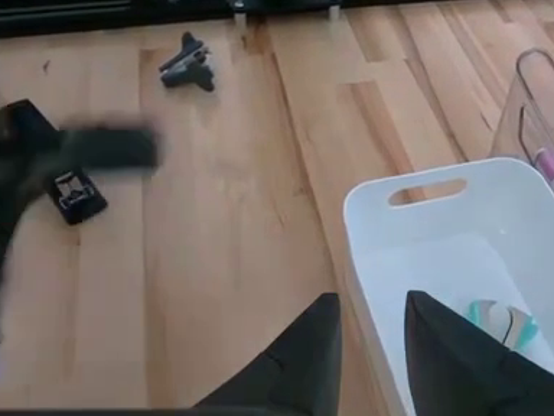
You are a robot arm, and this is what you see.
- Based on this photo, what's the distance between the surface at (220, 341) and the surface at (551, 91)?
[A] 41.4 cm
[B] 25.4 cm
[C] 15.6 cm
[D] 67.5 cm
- [A] 41.4 cm
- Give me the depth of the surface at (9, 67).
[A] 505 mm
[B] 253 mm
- [A] 505 mm
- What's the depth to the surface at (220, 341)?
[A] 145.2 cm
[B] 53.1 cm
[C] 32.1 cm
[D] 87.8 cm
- [C] 32.1 cm
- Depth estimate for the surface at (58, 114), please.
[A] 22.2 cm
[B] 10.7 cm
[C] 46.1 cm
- [C] 46.1 cm
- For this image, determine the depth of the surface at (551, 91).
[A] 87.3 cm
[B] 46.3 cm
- [B] 46.3 cm
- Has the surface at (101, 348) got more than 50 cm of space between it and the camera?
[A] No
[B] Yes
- [A] No
